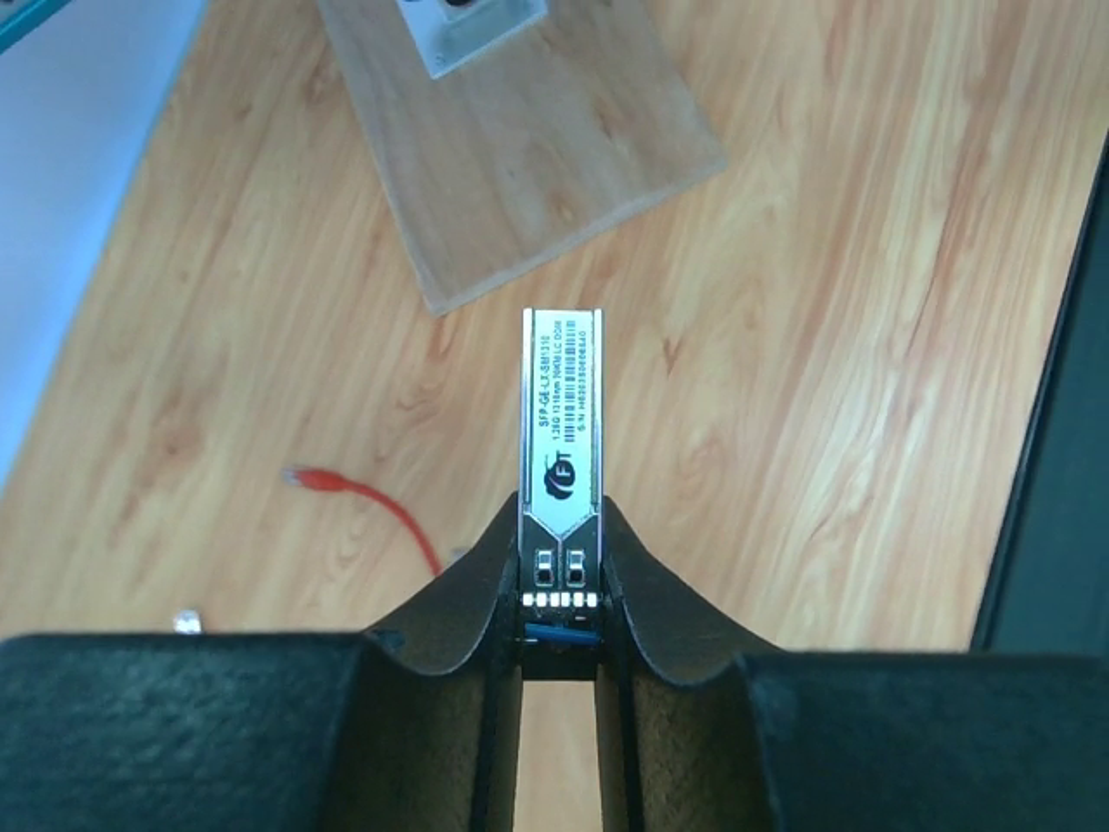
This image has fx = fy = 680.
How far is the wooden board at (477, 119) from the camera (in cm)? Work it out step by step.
Actual size ≈ 21.9 cm
Endpoints: (376, 158), (662, 50)
Size in the image = √((662 - 376)² + (158 - 50)²) = 306 px
Depth = focal length · actual size / size in the image = 680 · 21.9 / 306 = 48.7 cm
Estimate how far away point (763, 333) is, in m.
0.415
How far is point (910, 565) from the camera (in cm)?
37.0
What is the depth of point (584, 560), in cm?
10.7
